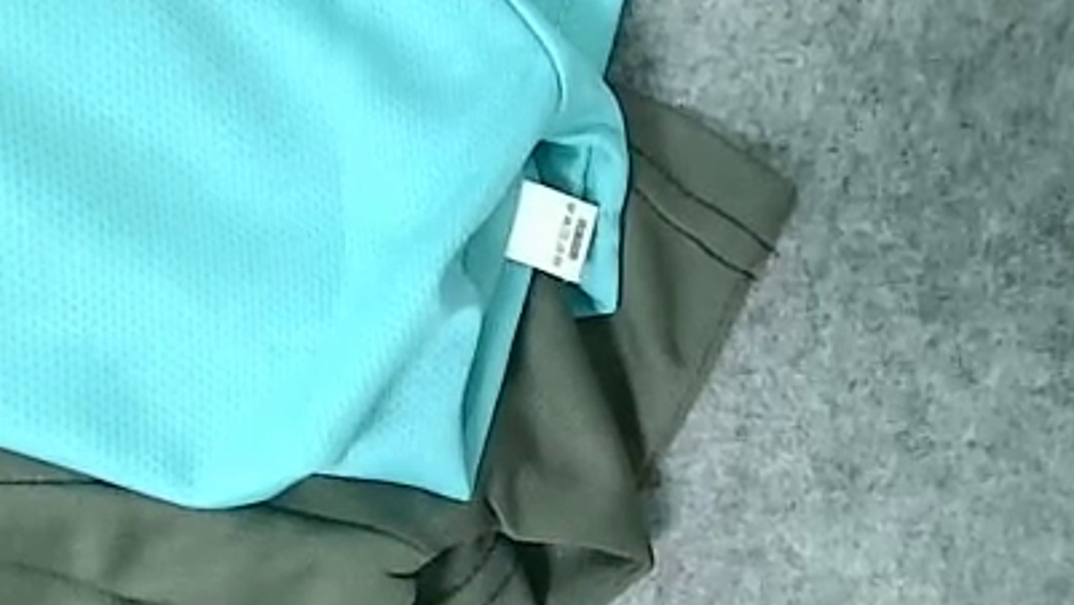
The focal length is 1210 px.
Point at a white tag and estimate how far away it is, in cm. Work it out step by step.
Position in the image: (553, 234)
Opposite edges: (515, 219), (591, 246)
Size in pixels = √((591 − 515)² + (246 − 219)²) = 81 px
True size ≈ 1.3 cm
Distance from the camera = focal length × true size ÷ size in pixels = 1210 × 1.3 ÷ 81 = 19.4 cm
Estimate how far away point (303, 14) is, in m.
0.18
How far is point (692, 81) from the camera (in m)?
0.21
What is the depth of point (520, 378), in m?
0.20
